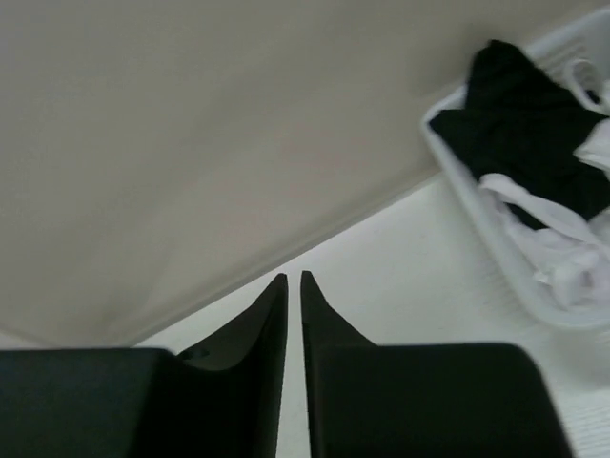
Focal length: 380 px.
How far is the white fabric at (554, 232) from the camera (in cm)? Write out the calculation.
Actual size ≈ 6.6 cm
Opposite edges: (526, 257), (577, 213)
Size in the image = √((577 − 526)² + (257 − 213)²) = 67 px
Distance = focal length × actual size ÷ size in the image = 380 × 6.6 ÷ 67 = 37.4 cm
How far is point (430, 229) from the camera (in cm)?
54.0
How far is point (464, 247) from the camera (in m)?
0.491
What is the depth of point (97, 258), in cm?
67.8
